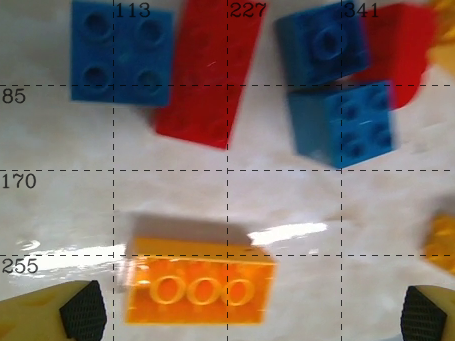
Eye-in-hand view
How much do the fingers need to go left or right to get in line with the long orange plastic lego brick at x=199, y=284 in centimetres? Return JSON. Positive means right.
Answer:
{"right_cm": -2.4}
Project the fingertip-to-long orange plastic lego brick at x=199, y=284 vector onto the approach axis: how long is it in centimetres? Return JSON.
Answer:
{"answer_cm": 6.1}
